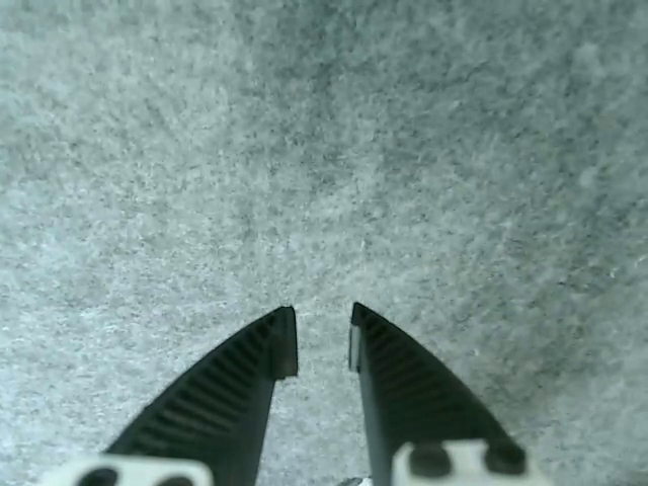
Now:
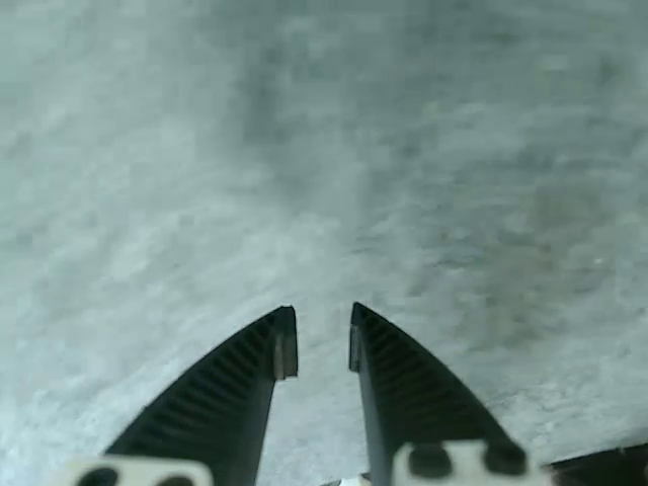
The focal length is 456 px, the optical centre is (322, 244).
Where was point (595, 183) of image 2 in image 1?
out of view
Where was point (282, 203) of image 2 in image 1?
[486, 191]
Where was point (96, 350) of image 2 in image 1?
[245, 282]
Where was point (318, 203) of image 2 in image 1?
[512, 200]
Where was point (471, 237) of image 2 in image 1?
[600, 267]
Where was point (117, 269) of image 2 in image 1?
[319, 208]
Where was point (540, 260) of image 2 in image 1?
[634, 303]
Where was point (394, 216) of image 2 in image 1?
[558, 230]
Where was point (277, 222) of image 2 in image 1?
[472, 207]
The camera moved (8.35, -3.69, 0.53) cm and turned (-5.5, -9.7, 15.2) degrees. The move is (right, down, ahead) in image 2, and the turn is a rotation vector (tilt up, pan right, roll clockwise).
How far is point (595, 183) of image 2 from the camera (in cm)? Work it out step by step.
In image 1: out of view, so can't triangulate
Depth by eye ≈ 14.3 cm
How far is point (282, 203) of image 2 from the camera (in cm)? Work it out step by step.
In image 1: (486, 191)
Lens distortion: small
Without the rotation = (486, 191) rotated by (5.5, 9.7, -15.2) degrees = (555, 84)
Parallax in x = 555 − 282 = 273 px
Pixels from centre = 555 − 322 = 233 px
Depth = (focal length × move right − pixels from centre × move ahead) ÷ parallax = (456 × 8.35 − 233 × 0.53) ÷ 273 = (3807.6 − 123.49) ÷ 273 = 3684.11 ÷ 273 = 13.5 cm
